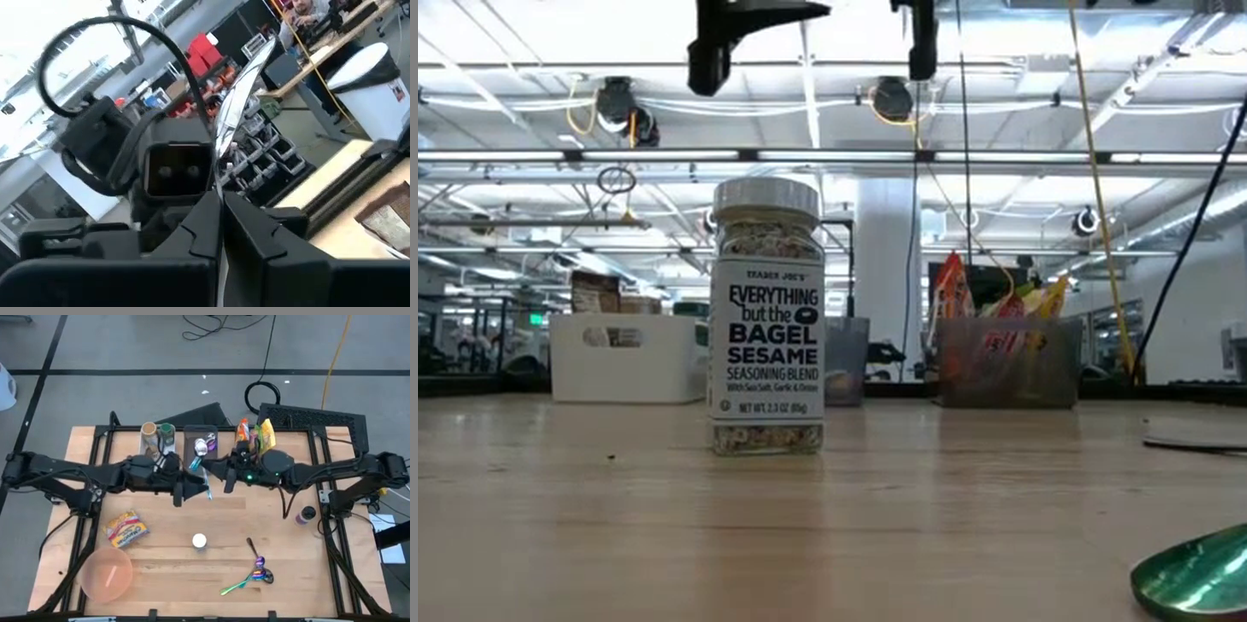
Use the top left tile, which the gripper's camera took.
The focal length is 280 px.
lens-to-pixel (352, 42) distance: 2.2 m
pixel (394, 42) camera distance: 3.3 m
pixel (242, 193) z-depth: 2.2 m
pixel (253, 15) camera distance: 4.6 m
pixel (31, 151) or pixel (106, 241) in front: pixel (106, 241)
3D distance between pixel (242, 193) and pixel (31, 151): 3.8 m
camera depth of pixel (274, 127): 2.3 m
